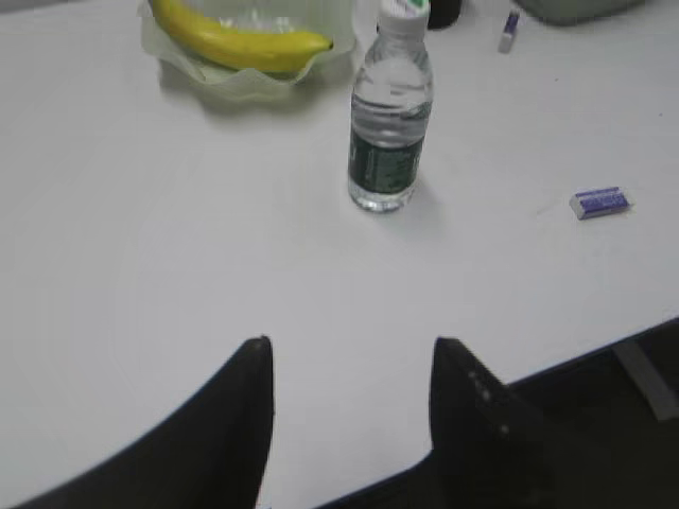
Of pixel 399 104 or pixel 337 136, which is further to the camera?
pixel 337 136

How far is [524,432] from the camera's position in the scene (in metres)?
0.079

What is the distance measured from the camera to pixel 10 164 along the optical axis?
0.466 metres

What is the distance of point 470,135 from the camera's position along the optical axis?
19.91 inches

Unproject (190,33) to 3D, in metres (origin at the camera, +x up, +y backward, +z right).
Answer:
(0.200, -0.520, -0.148)

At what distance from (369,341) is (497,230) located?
151mm

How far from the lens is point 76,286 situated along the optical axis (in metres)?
0.397

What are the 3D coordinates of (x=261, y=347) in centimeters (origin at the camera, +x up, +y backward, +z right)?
(-2.4, -11.0, -1.7)

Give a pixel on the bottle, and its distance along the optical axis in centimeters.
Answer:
(390, 118), 36.5 centimeters

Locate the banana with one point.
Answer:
(239, 41)

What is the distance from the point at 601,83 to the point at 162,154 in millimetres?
452

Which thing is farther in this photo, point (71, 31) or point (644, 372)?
point (644, 372)

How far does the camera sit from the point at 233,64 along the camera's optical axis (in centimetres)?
52.9

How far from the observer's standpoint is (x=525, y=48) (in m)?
0.587

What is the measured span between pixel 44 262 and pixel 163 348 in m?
0.127

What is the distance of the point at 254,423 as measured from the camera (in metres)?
0.098

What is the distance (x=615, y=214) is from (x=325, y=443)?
313 mm

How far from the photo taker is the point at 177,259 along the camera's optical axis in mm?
415
